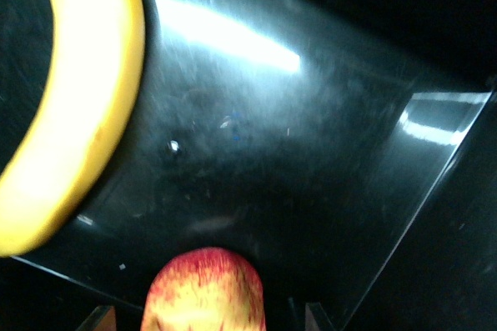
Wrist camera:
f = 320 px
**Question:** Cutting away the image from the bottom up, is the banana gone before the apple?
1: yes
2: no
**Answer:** 2

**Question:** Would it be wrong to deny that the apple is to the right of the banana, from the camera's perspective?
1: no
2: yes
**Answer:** 2

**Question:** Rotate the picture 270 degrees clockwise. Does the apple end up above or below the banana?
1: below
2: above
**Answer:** 2

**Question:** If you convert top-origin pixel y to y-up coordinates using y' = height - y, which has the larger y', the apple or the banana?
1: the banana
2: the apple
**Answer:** 1

